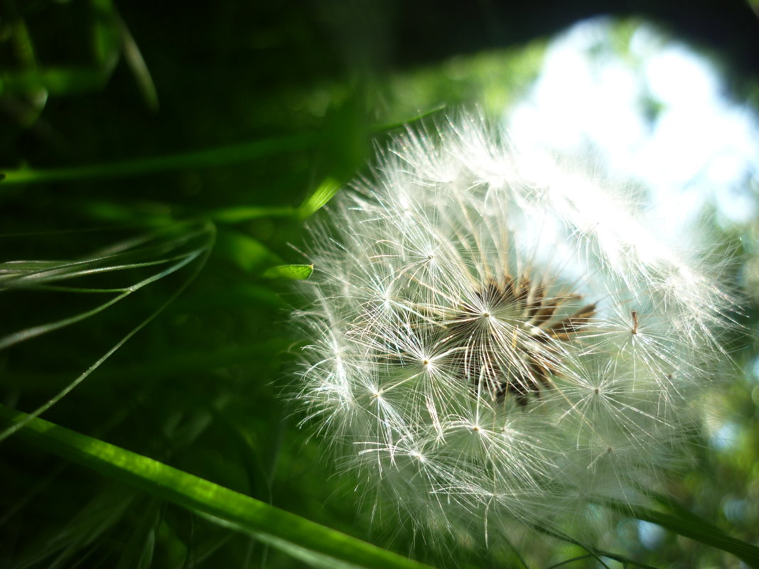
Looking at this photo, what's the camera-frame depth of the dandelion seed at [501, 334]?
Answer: Around 0.057 meters.
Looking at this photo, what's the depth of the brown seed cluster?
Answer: Around 0.057 meters.
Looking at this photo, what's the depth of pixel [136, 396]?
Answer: Around 0.068 meters.
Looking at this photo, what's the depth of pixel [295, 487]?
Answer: Around 0.077 meters.
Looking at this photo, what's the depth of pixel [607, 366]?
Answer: Around 0.059 meters.
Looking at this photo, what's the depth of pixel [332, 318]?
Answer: Around 0.059 meters.
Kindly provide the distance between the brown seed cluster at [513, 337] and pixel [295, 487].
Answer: Around 0.036 meters.
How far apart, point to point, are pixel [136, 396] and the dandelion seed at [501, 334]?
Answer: Around 0.040 meters.
